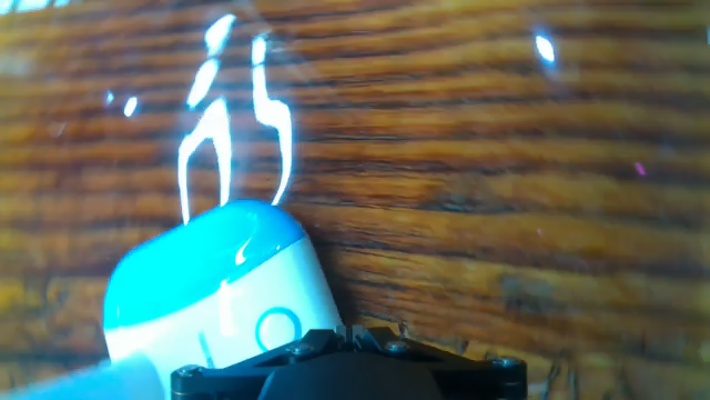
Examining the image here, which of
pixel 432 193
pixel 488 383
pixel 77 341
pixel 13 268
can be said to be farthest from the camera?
pixel 13 268

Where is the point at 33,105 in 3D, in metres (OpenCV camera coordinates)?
(-0.257, -0.072, 0.399)

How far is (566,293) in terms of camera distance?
0.882ft

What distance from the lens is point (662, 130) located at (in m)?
0.262

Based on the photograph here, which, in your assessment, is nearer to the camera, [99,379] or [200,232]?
[99,379]

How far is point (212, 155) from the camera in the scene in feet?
1.136

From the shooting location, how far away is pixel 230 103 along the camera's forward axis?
346mm

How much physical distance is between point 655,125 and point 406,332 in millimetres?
176

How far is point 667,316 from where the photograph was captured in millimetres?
255

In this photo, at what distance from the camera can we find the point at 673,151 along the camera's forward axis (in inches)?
10.24

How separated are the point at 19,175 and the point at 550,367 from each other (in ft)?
1.332

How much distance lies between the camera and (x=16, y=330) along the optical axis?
15.11 inches

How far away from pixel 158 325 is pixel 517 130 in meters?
0.243

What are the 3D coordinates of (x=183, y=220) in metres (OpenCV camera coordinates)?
(-0.121, 0.017, 0.348)

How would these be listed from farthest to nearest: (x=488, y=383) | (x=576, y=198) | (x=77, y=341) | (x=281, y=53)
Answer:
(x=77, y=341)
(x=281, y=53)
(x=576, y=198)
(x=488, y=383)

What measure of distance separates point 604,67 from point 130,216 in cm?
32.1

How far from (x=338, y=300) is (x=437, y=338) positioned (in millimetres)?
64

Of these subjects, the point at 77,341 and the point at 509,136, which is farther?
the point at 77,341

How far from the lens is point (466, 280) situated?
287 millimetres

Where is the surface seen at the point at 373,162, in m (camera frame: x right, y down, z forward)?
(0.009, -0.020, 0.311)

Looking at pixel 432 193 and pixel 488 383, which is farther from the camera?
pixel 432 193

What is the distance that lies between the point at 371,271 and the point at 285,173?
85mm

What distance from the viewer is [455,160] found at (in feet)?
0.966
